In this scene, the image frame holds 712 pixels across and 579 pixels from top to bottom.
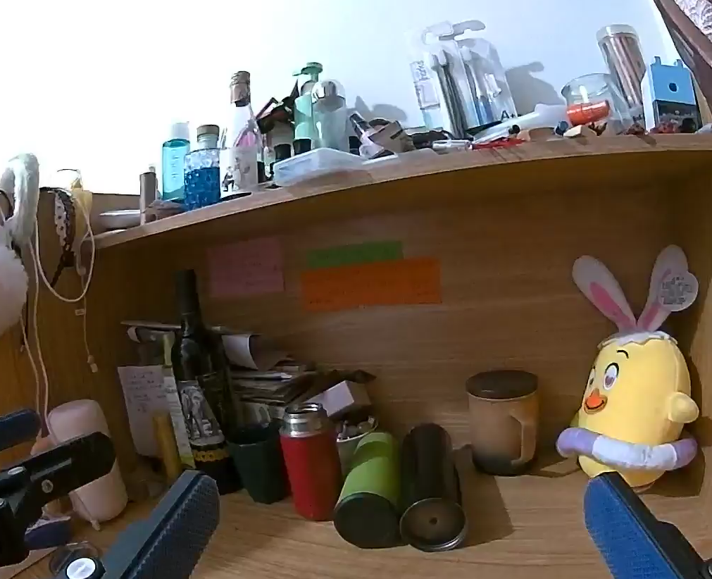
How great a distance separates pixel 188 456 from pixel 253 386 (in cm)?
15.0

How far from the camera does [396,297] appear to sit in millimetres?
609

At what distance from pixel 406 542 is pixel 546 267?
1.233 feet

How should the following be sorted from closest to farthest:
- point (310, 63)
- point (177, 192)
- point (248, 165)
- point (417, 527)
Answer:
point (417, 527) < point (248, 165) < point (310, 63) < point (177, 192)

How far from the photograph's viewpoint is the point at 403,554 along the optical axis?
0.359 metres

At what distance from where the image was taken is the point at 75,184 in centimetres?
55.9

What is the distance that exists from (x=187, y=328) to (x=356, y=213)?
0.263 meters

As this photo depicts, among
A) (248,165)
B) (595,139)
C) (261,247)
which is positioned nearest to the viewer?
(595,139)

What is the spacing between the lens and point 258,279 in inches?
27.29

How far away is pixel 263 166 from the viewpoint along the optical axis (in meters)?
0.490

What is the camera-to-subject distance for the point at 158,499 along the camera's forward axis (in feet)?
1.671

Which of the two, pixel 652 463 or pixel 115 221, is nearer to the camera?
pixel 652 463

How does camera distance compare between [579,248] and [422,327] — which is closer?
[579,248]

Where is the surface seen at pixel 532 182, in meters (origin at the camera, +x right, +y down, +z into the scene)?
(0.186, -0.120, 0.433)

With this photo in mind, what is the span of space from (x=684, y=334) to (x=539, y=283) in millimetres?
202

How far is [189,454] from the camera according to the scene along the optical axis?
56.3 cm

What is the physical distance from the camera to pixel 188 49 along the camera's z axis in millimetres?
742

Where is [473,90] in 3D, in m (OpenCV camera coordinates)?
(0.142, -0.260, 0.503)

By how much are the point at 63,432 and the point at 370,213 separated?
497 millimetres

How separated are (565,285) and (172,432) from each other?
23.10 inches

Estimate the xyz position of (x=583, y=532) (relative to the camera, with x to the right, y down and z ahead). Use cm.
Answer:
(22.1, 23.2, 33.4)

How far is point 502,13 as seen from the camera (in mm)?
527

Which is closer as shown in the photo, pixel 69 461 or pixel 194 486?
pixel 194 486
